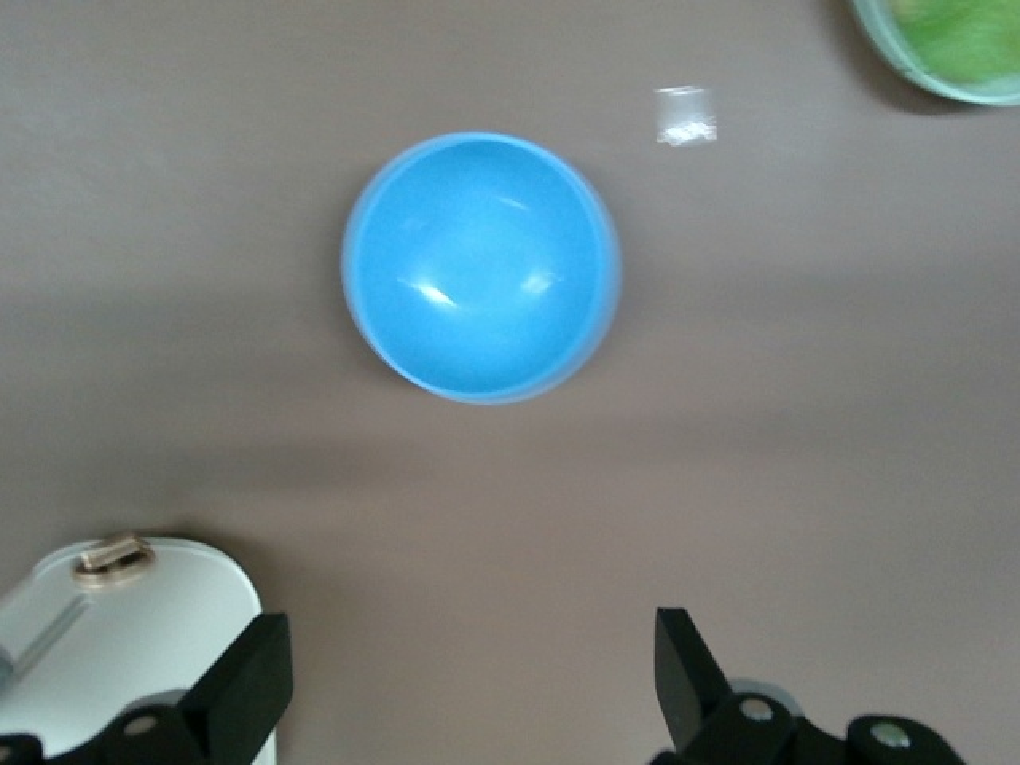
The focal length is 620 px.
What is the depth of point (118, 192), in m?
0.337
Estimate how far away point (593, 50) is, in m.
0.343
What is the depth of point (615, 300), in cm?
38.1
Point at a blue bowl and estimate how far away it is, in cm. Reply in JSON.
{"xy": [480, 262], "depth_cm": 35.8}
